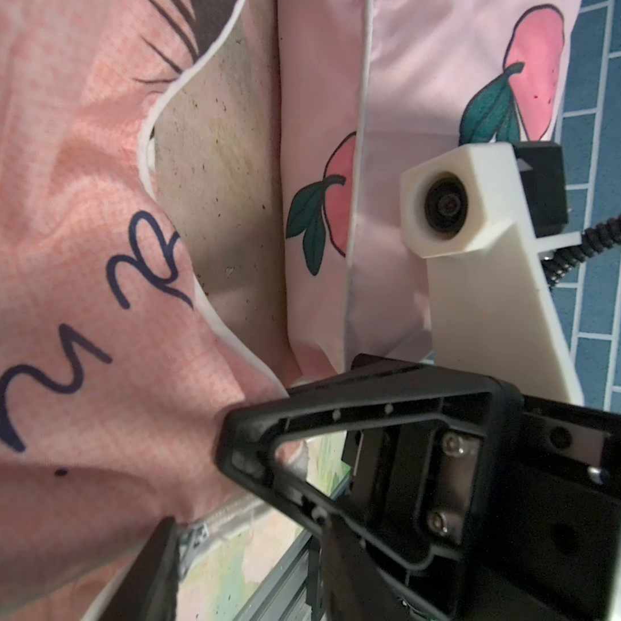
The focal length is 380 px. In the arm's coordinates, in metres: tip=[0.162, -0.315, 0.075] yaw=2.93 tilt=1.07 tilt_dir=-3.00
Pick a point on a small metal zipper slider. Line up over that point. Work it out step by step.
Small metal zipper slider: at (193, 538)
Spot straight below the gripper: (232, 492)
Offset right in the picture ≈ -0.006 m
Offset up in the picture ≈ -0.013 m
Picture right, in the arm's axes = (cos(yaw), sin(yaw)) = (cos(2.93), sin(2.93)) = (-0.978, 0.210)
Picture up, in the arm's axes = (-sin(yaw), cos(yaw)) = (-0.210, -0.978)
Move = offset right × picture right + offset up × picture up = -0.006 × (-0.978, 0.210) + (-0.013) × (-0.210, -0.978) = (0.009, 0.011) m
Target = tip + move = (0.162, -0.315) + (0.009, 0.011) = (0.171, -0.304) m
Length of the move = √(0.009² + 0.011²) = 0.014 m
Lined up already (within 0.02 m)? 0.014 < 0.02, so yes
